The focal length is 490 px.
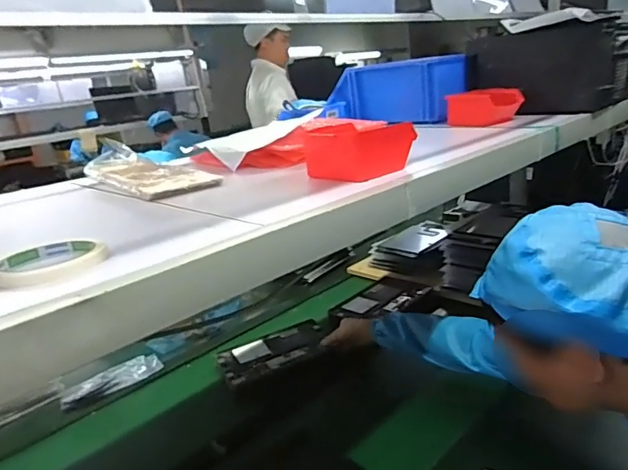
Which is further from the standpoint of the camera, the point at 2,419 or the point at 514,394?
the point at 2,419

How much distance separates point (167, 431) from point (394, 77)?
3.090ft

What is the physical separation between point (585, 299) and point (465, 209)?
61.12 inches

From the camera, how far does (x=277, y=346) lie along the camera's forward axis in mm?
1167

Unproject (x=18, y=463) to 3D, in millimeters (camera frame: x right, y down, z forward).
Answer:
(-562, 438, 976)

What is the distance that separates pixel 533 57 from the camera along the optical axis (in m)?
1.142

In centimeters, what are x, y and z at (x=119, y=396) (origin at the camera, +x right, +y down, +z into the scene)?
(-41.7, 35.2, 109.2)

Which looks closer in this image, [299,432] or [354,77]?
[299,432]

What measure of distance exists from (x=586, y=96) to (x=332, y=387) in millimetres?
897

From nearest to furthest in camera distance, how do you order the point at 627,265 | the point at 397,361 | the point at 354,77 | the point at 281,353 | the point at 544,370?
the point at 627,265 → the point at 544,370 → the point at 397,361 → the point at 281,353 → the point at 354,77

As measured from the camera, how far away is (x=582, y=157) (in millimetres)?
1445

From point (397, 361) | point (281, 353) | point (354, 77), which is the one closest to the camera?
point (397, 361)

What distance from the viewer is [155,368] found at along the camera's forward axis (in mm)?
1168

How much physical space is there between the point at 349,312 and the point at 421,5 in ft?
3.645

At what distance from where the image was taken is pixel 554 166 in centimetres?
153.2

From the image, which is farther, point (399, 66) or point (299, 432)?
point (399, 66)

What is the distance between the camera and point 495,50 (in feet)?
3.897

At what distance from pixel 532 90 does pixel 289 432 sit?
0.967 m

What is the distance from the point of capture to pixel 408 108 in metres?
1.210

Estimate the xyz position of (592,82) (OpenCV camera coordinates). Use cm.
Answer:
(65.6, -36.0, 111.3)

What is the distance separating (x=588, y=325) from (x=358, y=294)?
3.148 ft

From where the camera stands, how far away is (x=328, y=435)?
92.2 centimetres

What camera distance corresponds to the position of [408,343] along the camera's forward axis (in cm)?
93.6
